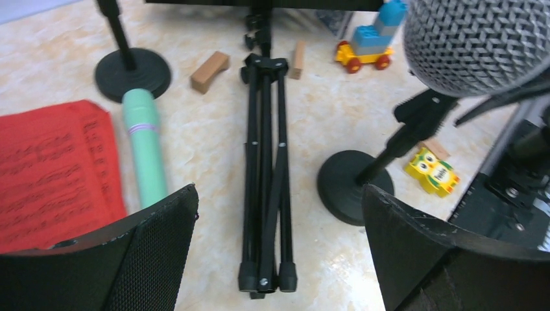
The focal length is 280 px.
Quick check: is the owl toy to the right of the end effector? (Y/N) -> Y
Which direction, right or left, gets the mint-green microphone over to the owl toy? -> right
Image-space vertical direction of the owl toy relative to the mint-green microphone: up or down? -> down
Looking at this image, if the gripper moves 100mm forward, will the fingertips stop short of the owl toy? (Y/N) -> Y
